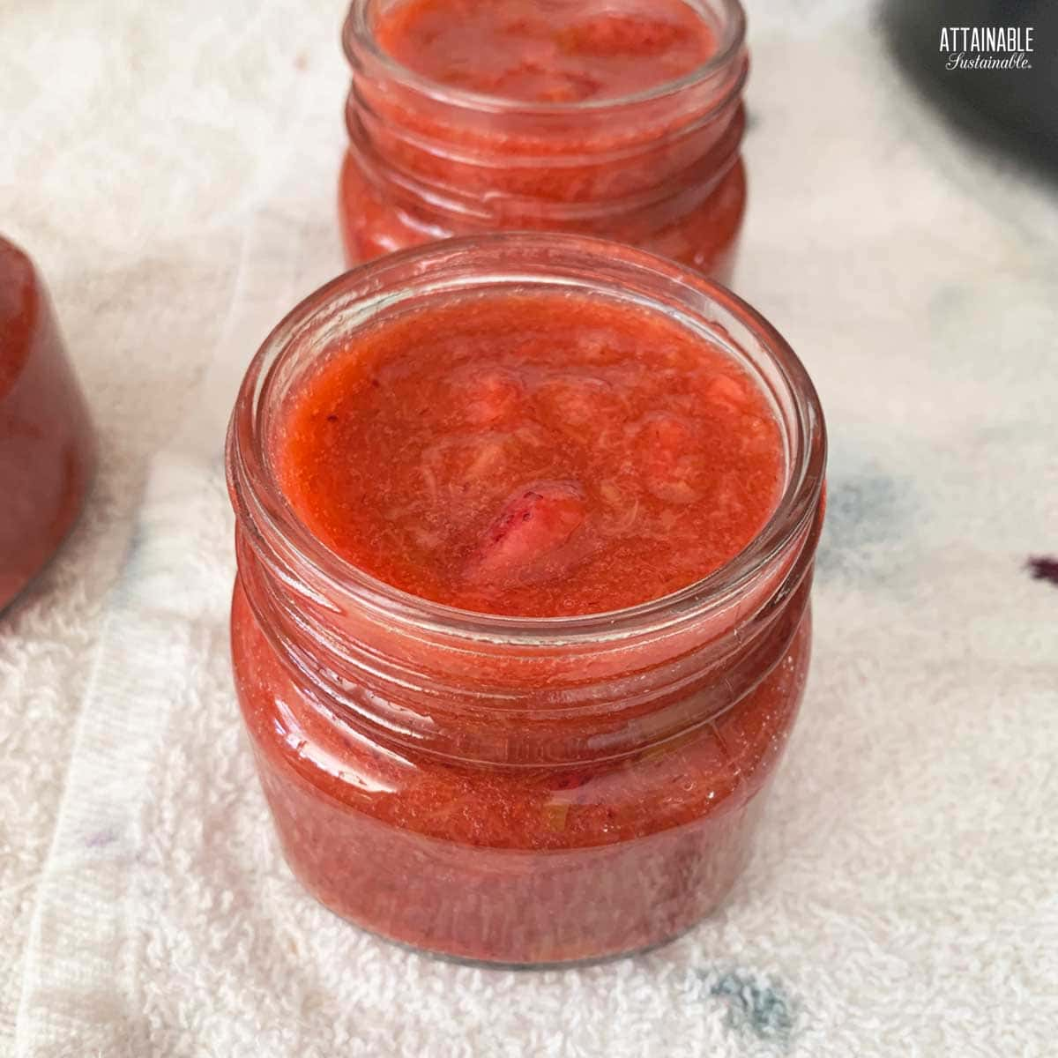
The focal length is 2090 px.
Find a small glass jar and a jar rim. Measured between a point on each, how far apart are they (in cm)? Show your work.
Small glass jar: pixel (518, 705), depth ~ 22.9 cm
Jar rim: pixel (485, 625), depth ~ 22.2 cm
Offset in the image plane ~ 1.0 cm
Depth offset = 22.9 - 22.2 = 0.7 cm
Straight-line distance = sqrt(offset in the image plane**2 + depth offset**2) = sqrt(1.0**2 + 0.7**2) = 1.2 cm
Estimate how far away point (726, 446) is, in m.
0.253
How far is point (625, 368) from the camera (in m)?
0.263
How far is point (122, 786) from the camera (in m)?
0.281
